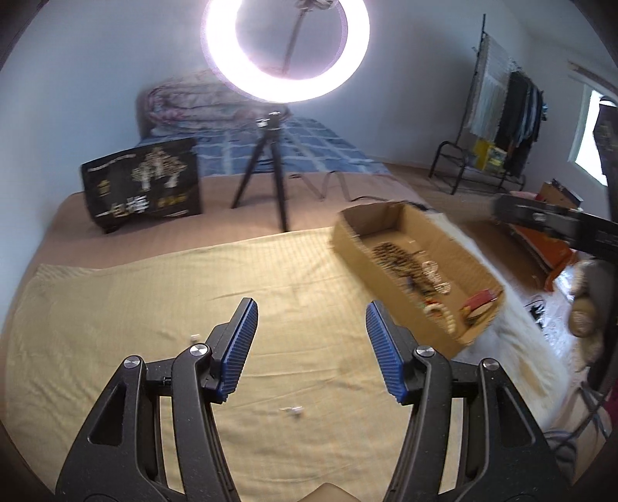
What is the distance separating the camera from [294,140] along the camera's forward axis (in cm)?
95.1

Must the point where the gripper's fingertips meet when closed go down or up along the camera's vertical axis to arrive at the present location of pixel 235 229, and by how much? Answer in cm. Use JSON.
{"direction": "up", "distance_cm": 5.9}

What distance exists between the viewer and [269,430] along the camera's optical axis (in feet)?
0.550

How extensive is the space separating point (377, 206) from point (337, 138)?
0.849m

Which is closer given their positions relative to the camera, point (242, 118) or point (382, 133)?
point (242, 118)

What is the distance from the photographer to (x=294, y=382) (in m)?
0.211

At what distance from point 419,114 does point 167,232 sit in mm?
2115

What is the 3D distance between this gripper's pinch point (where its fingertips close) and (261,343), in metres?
0.142

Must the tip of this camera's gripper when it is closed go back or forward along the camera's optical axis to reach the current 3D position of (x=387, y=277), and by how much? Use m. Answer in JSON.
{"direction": "forward", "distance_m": 0.136}

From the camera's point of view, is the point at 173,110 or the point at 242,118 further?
the point at 242,118

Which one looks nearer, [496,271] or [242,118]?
[496,271]

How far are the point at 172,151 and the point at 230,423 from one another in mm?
401

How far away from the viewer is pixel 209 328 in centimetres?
24.3

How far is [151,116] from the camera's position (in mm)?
791

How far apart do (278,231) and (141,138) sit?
39.33 inches

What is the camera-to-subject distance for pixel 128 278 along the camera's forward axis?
10.46 inches

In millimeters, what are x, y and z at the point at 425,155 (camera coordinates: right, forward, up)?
(1114, 1986, 856)

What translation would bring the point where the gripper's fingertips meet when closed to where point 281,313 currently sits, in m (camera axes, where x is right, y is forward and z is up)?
(-0.034, 0.145, -0.048)

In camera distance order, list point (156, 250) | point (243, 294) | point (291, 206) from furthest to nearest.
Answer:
point (291, 206) → point (156, 250) → point (243, 294)

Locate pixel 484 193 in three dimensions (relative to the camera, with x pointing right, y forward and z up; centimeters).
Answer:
(178.0, 192.2, 51.6)

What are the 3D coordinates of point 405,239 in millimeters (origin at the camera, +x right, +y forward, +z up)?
(180, 423, 8)

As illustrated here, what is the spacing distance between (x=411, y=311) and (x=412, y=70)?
6.619ft

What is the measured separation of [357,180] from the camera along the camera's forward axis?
2.087ft

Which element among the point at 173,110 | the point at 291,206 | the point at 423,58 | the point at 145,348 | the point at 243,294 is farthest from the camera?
the point at 423,58

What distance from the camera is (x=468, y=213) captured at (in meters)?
1.433

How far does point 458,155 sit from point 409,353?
2.306m

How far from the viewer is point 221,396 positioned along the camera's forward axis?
6.0 cm
